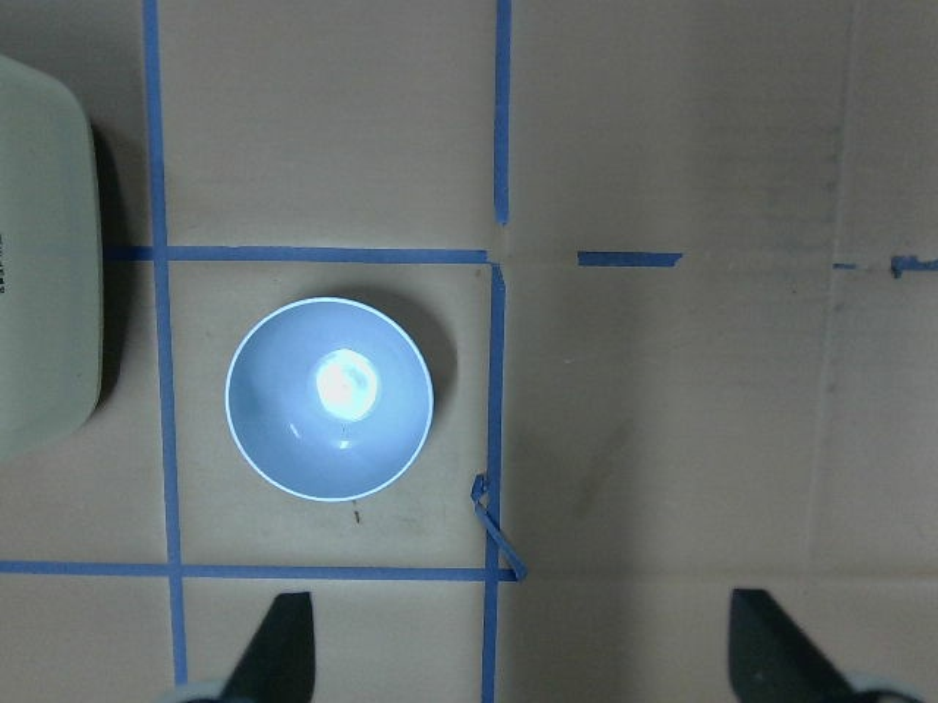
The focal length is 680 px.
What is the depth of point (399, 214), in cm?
47.8
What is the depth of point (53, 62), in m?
0.463
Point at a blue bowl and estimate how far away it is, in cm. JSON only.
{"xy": [327, 388], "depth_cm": 49.5}
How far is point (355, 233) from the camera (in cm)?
48.1
